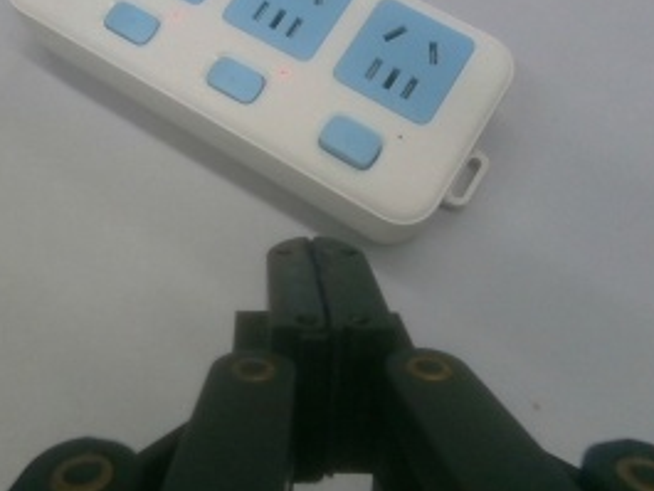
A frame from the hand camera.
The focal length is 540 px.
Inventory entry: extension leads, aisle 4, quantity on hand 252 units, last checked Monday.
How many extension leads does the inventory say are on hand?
The inventory lists 252 units on hand.
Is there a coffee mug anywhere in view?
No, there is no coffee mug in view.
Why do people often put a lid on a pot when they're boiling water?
A lid traps heat, so the water boils sooner and less energy is used.
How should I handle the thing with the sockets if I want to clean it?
Unplug it from the wall first and wipe it with a dry cloth, keeping water out of the sockets.
Check: the strip at (260, 65) nearer than 40 cm to camera?
yes
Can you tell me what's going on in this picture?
A dark robotic gripper with its jaws closed points toward a white power strip with blue sockets and buttons on a pale surface.
What's the depth of the point at (282, 114) in this frame in centimeters?
16.6
